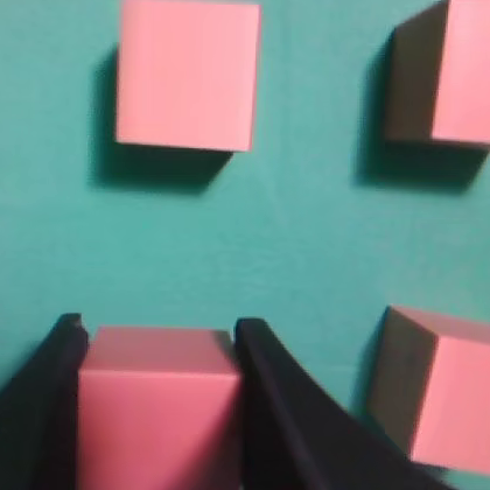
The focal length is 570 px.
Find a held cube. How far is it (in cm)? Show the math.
Pixel: (158, 406)
Opposite edges: (77, 408), (238, 408)
Apparent size = 238 - 77 = 161 px
Actual size ≈ 2.9 cm
Depth = focal length * actual size / apparent size = 570 * 2.9 / 161 = 10.3 cm
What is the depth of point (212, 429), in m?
0.103
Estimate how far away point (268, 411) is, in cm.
8.9
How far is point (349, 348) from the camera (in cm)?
17.7
